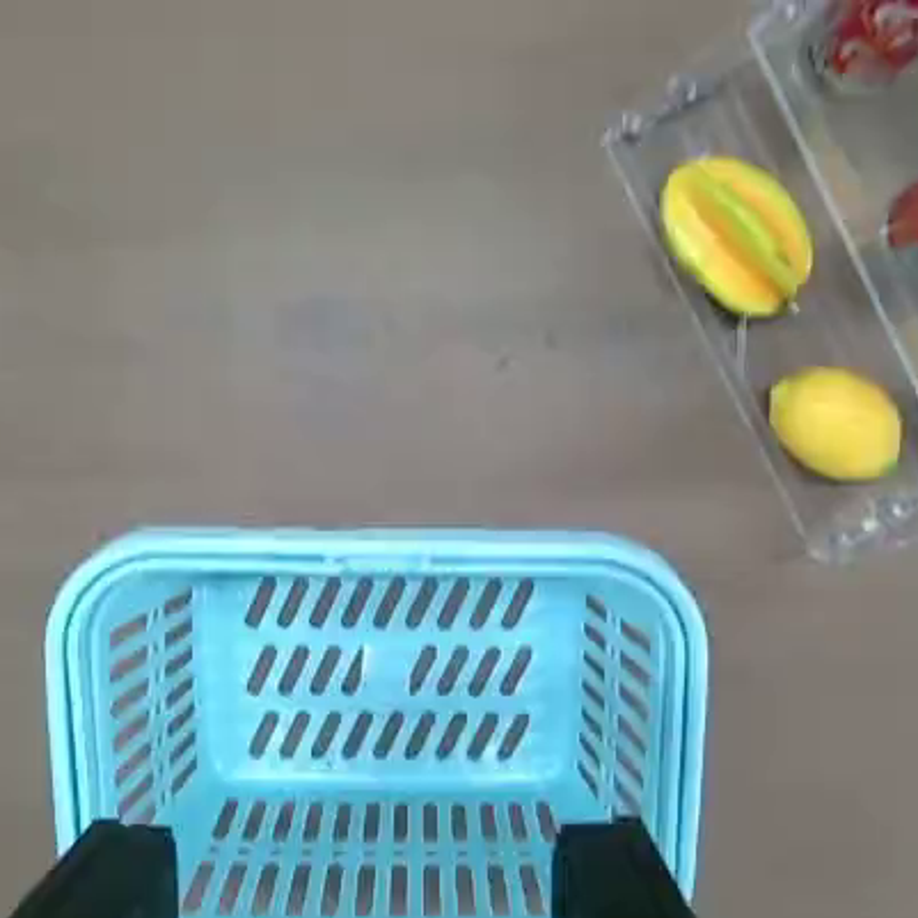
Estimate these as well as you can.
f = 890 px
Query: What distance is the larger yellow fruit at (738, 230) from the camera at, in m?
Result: I'd say 0.513 meters.
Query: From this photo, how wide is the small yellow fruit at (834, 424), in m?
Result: Around 0.079 meters, I'd say.
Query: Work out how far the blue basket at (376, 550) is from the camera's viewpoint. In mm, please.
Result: Approximately 427 millimeters.
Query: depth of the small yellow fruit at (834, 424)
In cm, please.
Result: It's about 54.0 centimeters away.
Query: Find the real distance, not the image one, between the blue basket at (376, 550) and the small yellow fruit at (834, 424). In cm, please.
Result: I get 30.6 centimeters.
